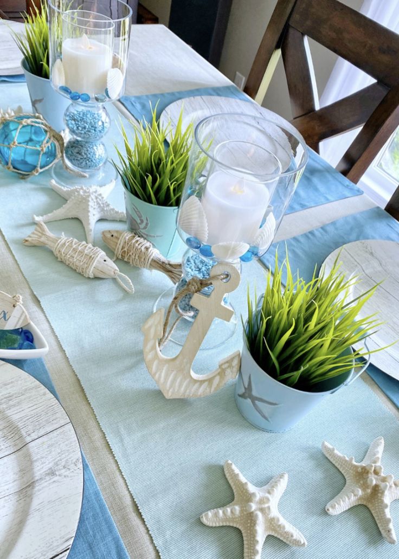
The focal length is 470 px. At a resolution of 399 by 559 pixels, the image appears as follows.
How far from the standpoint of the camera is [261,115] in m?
1.06

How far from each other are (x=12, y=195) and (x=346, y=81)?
4.94 ft

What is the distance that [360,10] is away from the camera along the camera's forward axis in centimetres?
175

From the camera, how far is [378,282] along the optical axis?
0.77 metres

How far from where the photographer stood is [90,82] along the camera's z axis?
0.72 metres

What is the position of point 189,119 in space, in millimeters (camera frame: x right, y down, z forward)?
(-21, -342, 997)

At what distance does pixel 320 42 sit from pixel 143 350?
1005 millimetres

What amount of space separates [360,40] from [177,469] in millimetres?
1024

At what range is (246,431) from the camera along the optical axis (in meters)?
0.55

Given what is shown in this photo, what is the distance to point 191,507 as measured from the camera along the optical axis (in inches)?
18.4

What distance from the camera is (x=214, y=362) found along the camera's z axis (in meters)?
0.62

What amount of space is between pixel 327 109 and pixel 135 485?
1.03 meters

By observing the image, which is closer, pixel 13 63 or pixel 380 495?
pixel 380 495

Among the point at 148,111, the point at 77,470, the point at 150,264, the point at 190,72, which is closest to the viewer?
the point at 77,470

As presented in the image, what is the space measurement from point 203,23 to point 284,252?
1924 mm

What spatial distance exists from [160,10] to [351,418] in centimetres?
280

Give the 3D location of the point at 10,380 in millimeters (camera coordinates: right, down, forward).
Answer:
(-194, 104, 480)

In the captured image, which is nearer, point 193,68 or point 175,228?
point 175,228

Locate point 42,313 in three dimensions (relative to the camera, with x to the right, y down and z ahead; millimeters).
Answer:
(-205, 44, 610)

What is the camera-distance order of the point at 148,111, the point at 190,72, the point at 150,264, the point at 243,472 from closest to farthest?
the point at 243,472 < the point at 150,264 < the point at 148,111 < the point at 190,72

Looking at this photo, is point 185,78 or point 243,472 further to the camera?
point 185,78

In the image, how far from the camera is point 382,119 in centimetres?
105

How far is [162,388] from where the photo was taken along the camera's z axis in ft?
1.79
